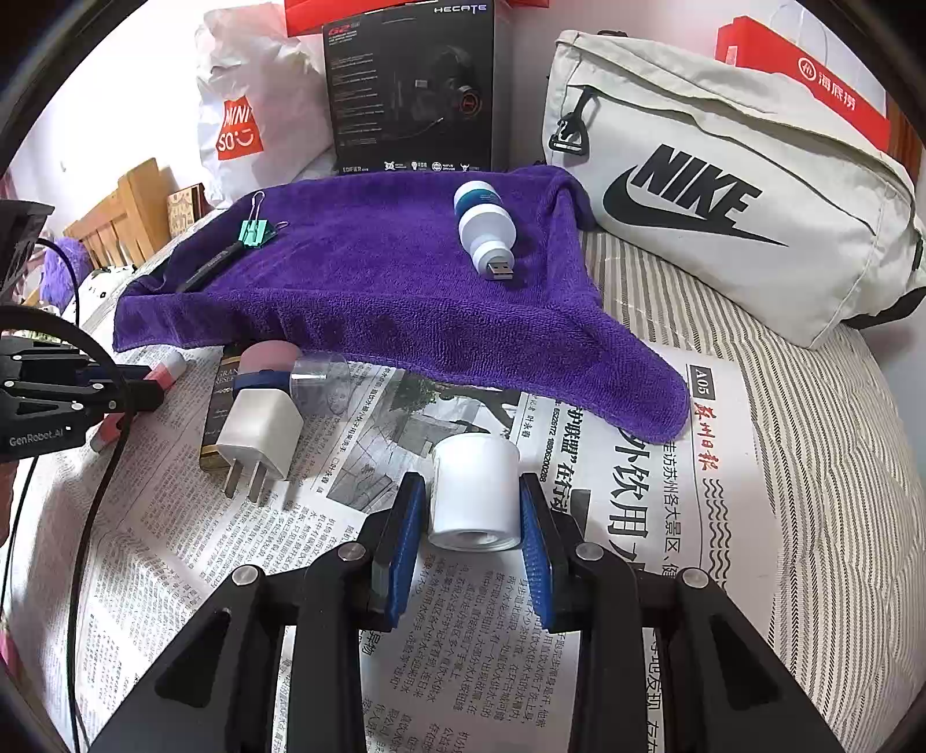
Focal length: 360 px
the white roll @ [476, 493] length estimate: 4cm
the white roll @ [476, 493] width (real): 3cm
